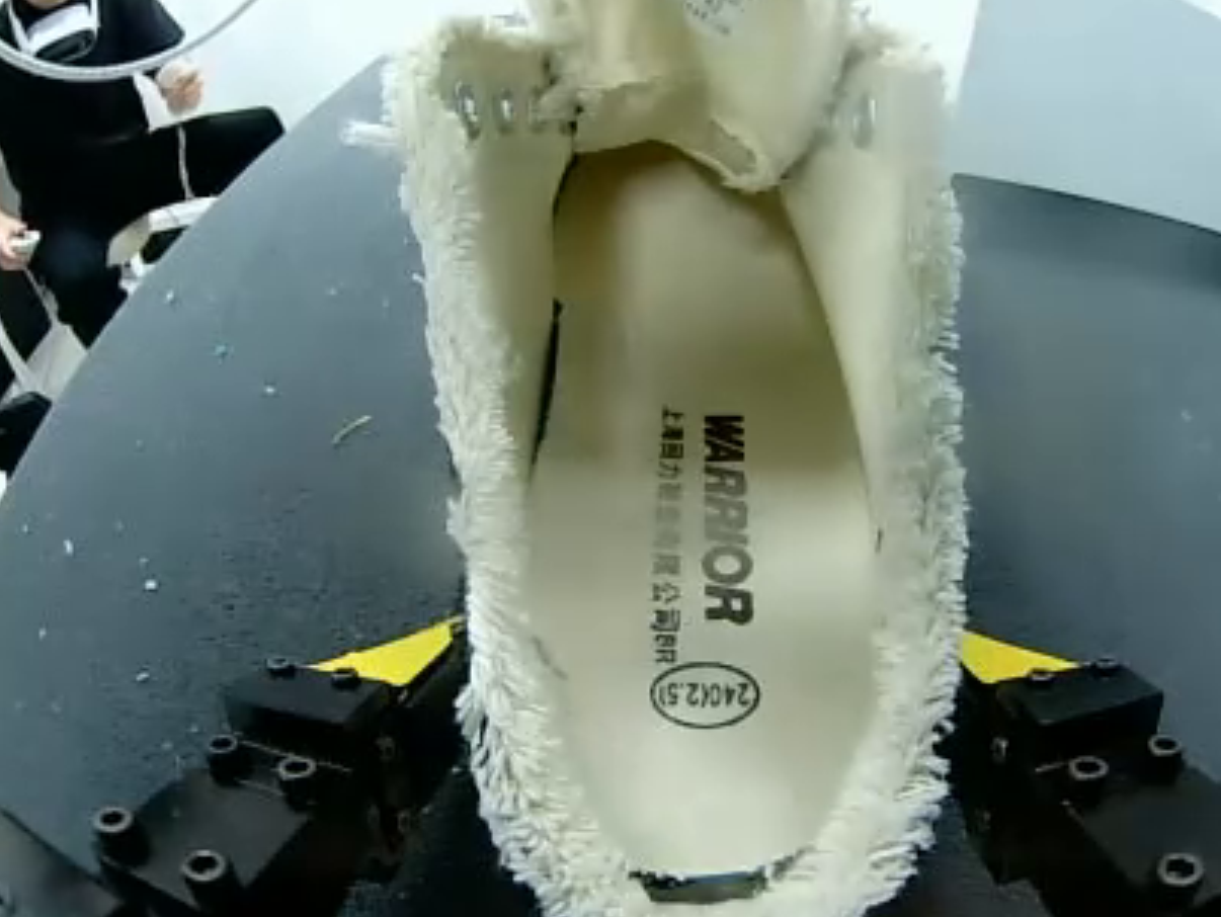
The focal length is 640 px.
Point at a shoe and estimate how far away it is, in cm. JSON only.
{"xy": [678, 195], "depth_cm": 14.5}
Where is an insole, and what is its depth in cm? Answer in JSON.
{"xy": [706, 554], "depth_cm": 10.8}
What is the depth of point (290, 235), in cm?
22.7
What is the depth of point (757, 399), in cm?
12.4
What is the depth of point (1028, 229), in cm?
27.1
